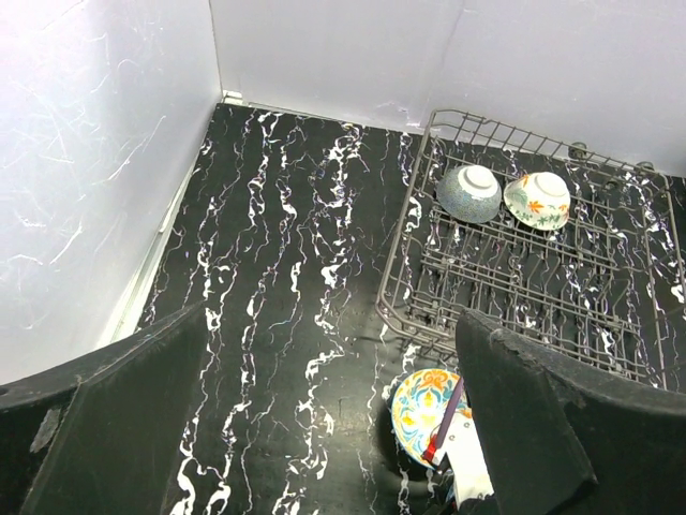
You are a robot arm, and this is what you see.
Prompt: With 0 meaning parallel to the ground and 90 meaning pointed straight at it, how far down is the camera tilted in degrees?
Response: 58 degrees

